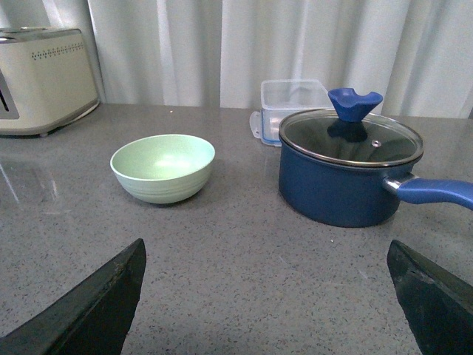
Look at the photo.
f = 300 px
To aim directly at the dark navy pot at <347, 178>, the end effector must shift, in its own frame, down.
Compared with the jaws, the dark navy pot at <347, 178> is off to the right.
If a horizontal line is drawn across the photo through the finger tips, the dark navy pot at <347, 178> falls above it.
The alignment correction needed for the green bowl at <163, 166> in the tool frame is 11.9 centimeters left and 13.3 centimeters down.
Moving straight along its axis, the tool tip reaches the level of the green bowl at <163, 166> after 31.7 centimeters.
